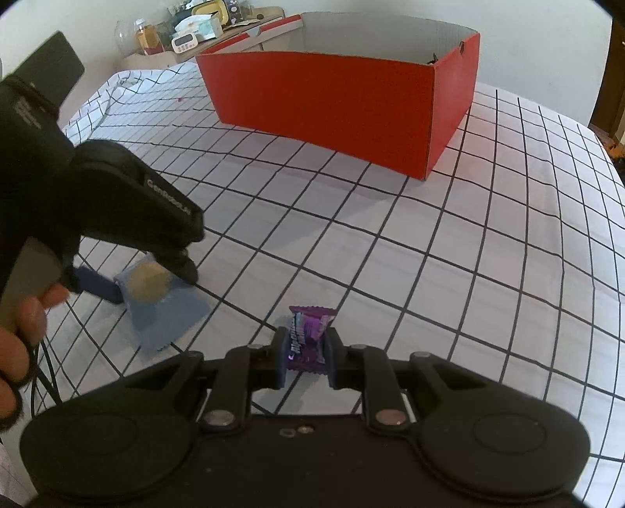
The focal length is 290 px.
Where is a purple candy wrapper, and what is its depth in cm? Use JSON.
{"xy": [309, 323], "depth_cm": 14.0}
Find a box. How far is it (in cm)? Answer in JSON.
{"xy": [381, 90], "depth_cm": 17.8}
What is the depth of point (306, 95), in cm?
22.5
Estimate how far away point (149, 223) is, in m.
0.123
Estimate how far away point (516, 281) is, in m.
0.167
